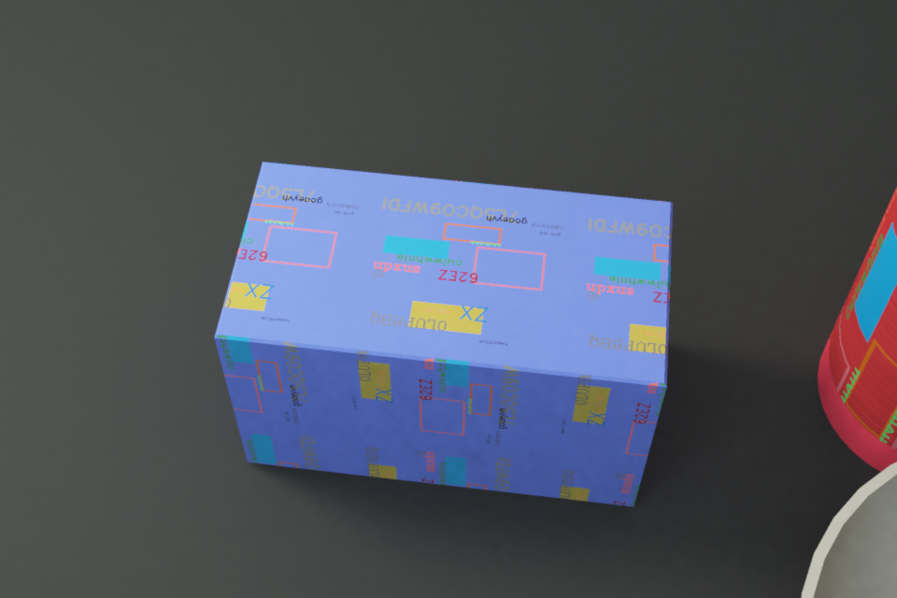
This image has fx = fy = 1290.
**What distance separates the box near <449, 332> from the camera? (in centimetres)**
Roughly 35 cm from the viewpoint.

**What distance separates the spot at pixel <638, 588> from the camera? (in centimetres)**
Roughly 38 cm from the viewpoint.

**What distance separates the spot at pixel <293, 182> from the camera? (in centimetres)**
Roughly 38 cm from the viewpoint.

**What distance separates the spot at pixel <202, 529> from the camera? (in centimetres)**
Roughly 39 cm from the viewpoint.

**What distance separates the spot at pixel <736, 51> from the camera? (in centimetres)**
Roughly 51 cm from the viewpoint.

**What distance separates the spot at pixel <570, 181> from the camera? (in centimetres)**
Roughly 47 cm from the viewpoint.

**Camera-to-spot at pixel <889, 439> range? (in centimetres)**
It's about 39 cm away.

